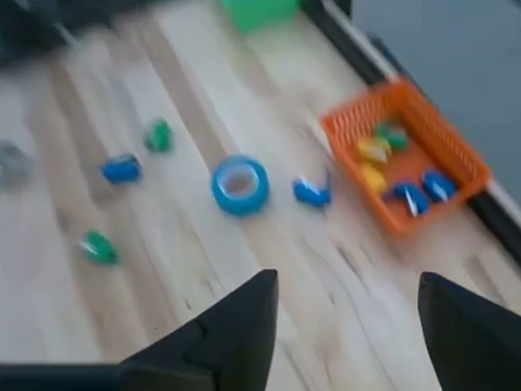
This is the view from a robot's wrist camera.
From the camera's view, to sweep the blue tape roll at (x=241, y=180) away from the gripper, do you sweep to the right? No
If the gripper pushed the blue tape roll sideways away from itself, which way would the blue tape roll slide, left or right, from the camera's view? Left
